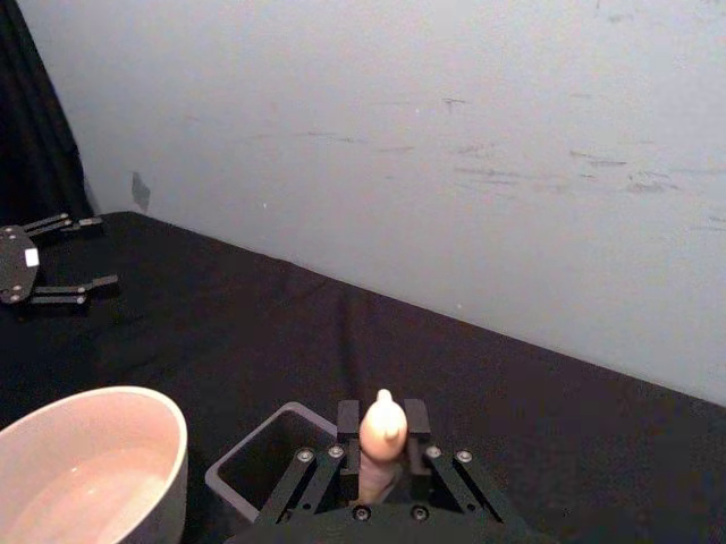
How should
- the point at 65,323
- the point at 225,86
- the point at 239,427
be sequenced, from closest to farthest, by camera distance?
the point at 239,427 → the point at 65,323 → the point at 225,86

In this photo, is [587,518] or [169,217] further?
[169,217]

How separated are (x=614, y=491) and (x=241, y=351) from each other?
1.086 feet

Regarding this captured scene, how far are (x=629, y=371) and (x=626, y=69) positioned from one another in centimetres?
24.9

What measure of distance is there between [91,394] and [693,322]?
444 mm

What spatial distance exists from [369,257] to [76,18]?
1.985ft

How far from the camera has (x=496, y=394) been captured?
37.4 cm

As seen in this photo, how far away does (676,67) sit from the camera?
0.285 m

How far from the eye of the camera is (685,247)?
0.324m

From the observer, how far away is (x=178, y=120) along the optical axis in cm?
63.8

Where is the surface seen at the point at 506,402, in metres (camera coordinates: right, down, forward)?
(0.120, 0.107, 0.365)

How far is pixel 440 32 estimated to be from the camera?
36.5cm

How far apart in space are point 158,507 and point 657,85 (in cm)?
39.3

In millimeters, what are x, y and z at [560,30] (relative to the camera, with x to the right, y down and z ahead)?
(142, -172, 314)

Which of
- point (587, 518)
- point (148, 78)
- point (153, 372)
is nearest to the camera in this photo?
point (587, 518)

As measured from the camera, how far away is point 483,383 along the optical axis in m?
0.386

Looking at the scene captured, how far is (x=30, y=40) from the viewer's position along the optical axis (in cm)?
79.1

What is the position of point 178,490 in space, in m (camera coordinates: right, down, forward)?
(-0.101, 0.121, 0.247)

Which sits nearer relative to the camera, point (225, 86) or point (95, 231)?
point (95, 231)

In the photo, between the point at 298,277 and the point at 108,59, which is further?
the point at 108,59

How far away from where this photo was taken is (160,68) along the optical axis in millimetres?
612

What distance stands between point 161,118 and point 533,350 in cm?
60.1

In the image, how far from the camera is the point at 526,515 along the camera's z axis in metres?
0.282
